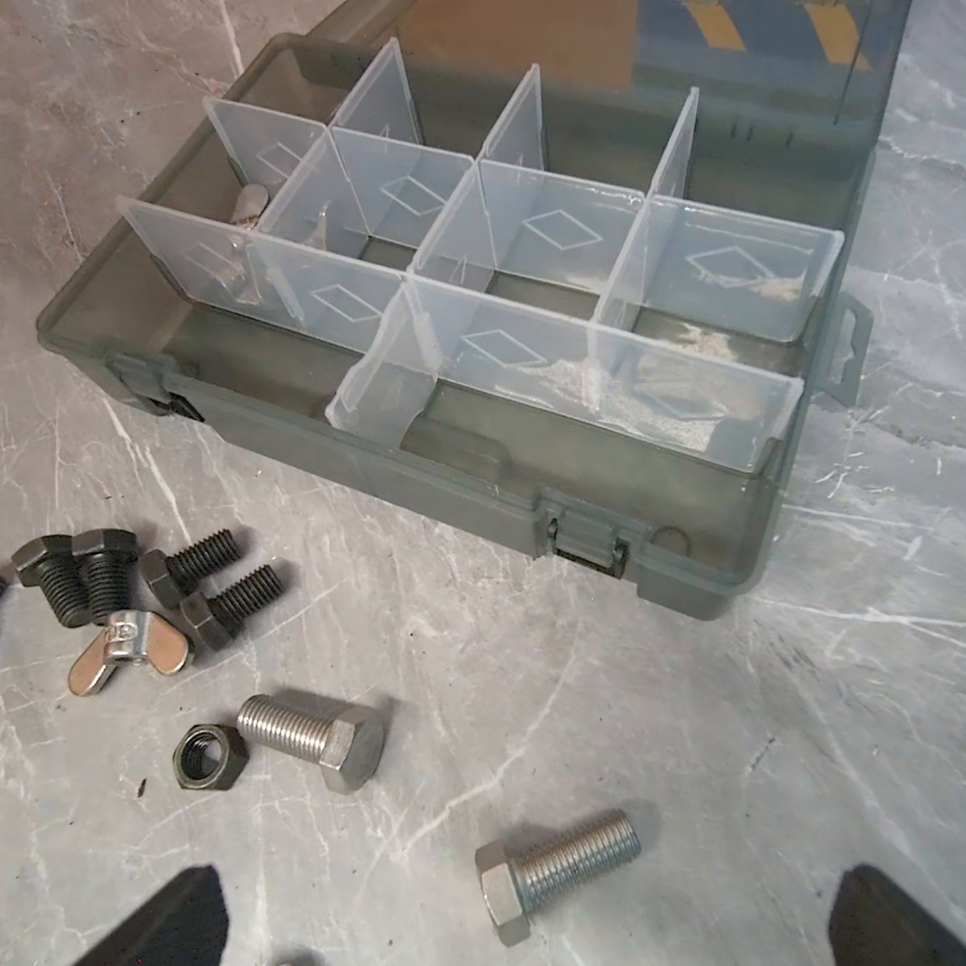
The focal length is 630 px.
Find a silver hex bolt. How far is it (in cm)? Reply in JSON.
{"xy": [582, 850], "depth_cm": 19.4}
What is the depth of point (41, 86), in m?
0.416
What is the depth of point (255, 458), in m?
0.281
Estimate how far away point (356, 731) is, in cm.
20.6
